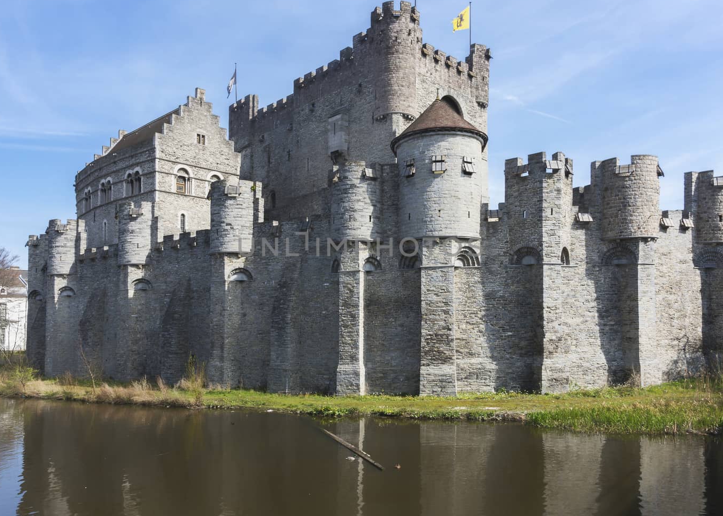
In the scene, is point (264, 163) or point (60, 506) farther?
point (264, 163)

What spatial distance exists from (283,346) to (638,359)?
1378cm

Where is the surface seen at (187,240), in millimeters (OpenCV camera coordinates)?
(-8341, -862, 29636)

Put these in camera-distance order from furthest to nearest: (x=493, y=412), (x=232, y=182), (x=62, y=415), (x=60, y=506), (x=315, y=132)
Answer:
(x=315, y=132) → (x=232, y=182) → (x=62, y=415) → (x=493, y=412) → (x=60, y=506)

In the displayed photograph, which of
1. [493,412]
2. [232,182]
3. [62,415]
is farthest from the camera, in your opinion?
[232,182]

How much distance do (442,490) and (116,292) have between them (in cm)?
2431

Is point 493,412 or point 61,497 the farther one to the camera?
point 493,412

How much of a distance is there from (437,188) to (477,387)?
753cm

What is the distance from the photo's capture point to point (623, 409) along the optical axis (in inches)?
737

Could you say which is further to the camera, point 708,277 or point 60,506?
point 708,277

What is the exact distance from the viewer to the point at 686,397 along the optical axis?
20.3 metres

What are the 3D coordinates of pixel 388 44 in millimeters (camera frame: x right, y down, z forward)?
(1311, -10363, 29737)

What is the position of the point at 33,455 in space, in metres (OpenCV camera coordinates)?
(-9.17, 5.52, 17.35)

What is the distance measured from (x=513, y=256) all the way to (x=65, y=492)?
16.5m

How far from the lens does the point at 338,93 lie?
33.0 meters

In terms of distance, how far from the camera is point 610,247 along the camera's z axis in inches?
955

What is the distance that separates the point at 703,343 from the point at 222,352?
2035 centimetres

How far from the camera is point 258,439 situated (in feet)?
59.2

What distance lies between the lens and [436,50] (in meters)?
31.5

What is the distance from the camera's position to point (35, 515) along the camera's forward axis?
12477 millimetres

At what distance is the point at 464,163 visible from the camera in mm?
23289

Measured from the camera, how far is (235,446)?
1743 cm

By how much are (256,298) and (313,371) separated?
4.32 m
